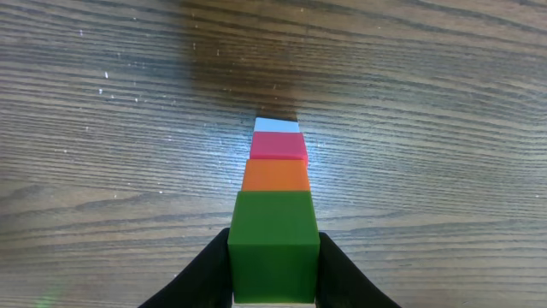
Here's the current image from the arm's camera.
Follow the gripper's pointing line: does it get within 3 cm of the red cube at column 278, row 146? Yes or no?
yes
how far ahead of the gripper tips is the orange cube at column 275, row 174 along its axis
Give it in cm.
1.6 cm
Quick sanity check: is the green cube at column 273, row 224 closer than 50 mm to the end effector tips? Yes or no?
yes
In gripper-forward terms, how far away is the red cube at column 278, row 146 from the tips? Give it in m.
0.039 m
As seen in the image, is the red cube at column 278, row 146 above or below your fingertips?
above
